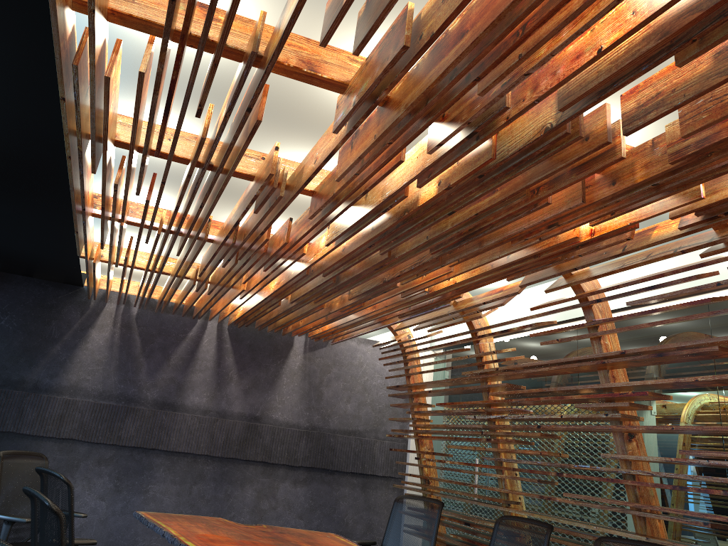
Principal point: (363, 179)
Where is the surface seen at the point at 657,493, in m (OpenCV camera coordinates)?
(2.45, 2.62, 5.19)

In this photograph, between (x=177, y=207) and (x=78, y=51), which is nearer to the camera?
(x=78, y=51)

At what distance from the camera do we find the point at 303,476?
823 cm

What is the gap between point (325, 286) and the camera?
19.2 ft

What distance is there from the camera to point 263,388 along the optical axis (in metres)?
8.41

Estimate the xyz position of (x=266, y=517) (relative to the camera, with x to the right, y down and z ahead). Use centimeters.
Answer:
(-124, 428, 789)

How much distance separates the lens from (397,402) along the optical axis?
9.05 metres

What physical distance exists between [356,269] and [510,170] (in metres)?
2.40

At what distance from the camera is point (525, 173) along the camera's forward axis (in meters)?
3.37

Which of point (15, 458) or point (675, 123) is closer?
point (675, 123)

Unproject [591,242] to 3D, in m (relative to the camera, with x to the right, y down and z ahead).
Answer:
(1.46, 0.40, 3.98)

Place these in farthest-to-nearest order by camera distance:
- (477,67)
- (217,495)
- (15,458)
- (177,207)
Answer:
(217,495)
(15,458)
(177,207)
(477,67)

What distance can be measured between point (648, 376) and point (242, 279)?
4.01 metres

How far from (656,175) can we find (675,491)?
3.41 metres

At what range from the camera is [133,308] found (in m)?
8.14

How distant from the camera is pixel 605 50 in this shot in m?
2.20

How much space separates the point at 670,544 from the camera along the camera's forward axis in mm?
3870

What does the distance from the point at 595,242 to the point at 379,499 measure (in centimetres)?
613

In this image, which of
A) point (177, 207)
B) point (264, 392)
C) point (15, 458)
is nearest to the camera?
point (177, 207)

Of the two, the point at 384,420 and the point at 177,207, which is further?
the point at 384,420

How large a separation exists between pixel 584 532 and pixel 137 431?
5.36 meters

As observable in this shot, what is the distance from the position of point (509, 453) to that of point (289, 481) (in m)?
3.54

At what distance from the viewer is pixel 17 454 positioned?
16.6ft
